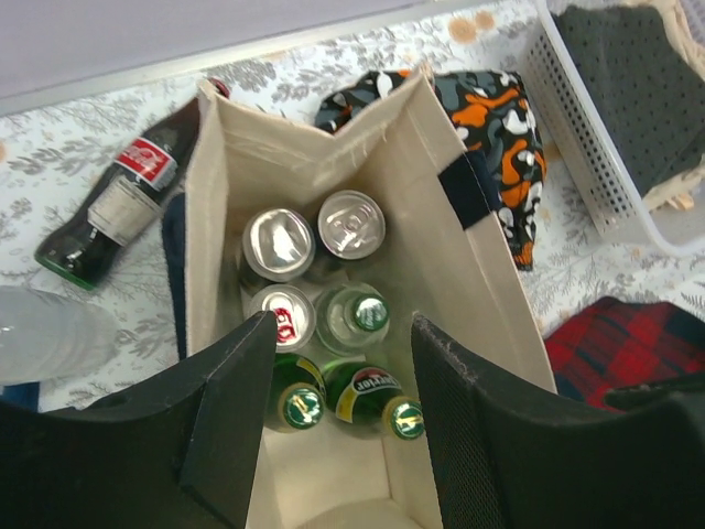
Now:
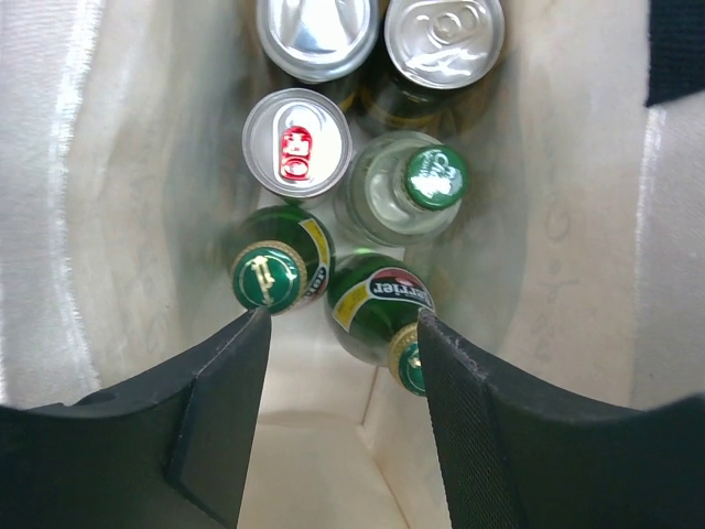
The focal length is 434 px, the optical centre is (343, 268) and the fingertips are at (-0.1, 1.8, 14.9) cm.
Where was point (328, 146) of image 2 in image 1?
[300, 314]
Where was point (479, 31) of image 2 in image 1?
[371, 220]
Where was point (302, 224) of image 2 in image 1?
[298, 364]
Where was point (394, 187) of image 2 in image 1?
[347, 320]
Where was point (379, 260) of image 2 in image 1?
[352, 366]
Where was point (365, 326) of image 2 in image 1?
[361, 413]
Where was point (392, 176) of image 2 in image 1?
[344, 315]
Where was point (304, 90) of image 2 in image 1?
[278, 285]
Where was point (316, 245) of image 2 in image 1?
[311, 372]
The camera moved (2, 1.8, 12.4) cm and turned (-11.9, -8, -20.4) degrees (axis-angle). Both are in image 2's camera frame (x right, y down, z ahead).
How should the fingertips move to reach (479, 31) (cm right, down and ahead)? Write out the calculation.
Match in image 1: (371, 220)
Lens distortion: small
Without the rotation = (371, 220) rotated by (11.9, 8, 20.4) degrees = (467, 150)
Disparity in y = 150 - 31 = 119 px
Pixels from centre = 150 - 268 = -118 px
Depth = (focal length × move down - pixels from centre × move ahead) / disparity = (434 × 1.8 - (-118) × 12.4) / 119 = (781.2 - (-1463.2)) / 119 = 2244.4 / 119 = 18.9 cm
Right of the camera ≈ 6.0 cm
Down from the camera ≈ -10.5 cm
Offset = (right, down, depth) - fingertips = (6.0, -10.5, 18.9) - (-0.1, 1.8, 14.9) = (6.1, -12.3, 4.0) cm
Would the fingertips close on that exact spot? no
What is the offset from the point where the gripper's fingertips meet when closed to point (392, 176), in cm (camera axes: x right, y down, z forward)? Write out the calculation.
Match in image 1: (344, 315)
Lens distortion: small
Without the rotation = (344, 315) rotated by (11.9, 8, 20.4) degrees = (403, 235)
Disparity in y = 235 - 176 = 59 px
Pixels from centre = 235 - 268 = -33 px
Depth = (focal length × move down - pixels from centre × move ahead) / disparity = (434 × 1.8 - (-33) × 12.4) / 59 = (781.2 - (-409.2)) / 59 = 1190.4 / 59 = 20.2 cm
Right of the camera = (x - centre x) × depth / focal length = (392 - 343) × 20.2 / 434 = 2.3 cm
Down from the camera = (y - centre y) × depth / focal length = (176 - 268) × 20.2 / 434 = -4.3 cm
Offset = (right, down, depth) - fingertips = (2.3, -4.3, 20.2) - (-0.1, 1.8, 14.9) = (2.4, -6.1, 5.3) cm
Would the fingertips close on that exact spot? no
